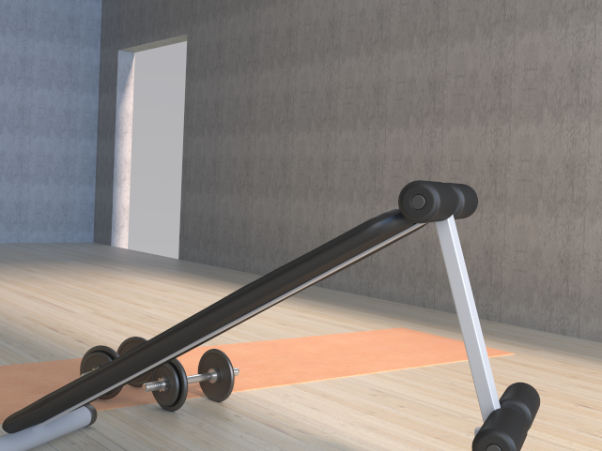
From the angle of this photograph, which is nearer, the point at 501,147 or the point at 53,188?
the point at 501,147

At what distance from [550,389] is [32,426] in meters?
1.94

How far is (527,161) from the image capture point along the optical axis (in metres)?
4.59

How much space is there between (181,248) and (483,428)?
6.17 meters

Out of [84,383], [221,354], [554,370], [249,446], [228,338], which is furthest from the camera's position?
[228,338]

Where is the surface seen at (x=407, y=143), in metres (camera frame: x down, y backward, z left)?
(-0.52, -5.32, -0.67)

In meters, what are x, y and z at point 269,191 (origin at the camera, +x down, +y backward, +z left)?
(-0.26, -6.50, 0.25)

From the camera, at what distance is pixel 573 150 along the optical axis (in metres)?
4.36

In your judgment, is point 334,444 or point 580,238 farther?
point 580,238

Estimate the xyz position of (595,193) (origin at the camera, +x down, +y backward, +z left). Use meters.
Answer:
(-0.16, -4.26, -1.49)

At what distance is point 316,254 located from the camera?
5.56 feet

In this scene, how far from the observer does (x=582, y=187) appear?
432 cm

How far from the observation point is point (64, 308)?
14.9 ft

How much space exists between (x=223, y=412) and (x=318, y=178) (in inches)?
138

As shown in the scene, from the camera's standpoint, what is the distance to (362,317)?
469cm

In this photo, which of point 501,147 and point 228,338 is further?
point 501,147

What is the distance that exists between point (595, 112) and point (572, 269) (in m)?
0.82

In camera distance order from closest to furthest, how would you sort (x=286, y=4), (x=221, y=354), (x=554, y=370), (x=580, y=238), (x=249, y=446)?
(x=249, y=446)
(x=221, y=354)
(x=554, y=370)
(x=580, y=238)
(x=286, y=4)

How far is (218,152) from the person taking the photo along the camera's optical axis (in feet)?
23.2

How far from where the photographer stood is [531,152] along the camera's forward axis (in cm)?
457

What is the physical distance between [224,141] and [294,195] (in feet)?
3.55

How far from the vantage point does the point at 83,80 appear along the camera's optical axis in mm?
8898

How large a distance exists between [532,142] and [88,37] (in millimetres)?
5827
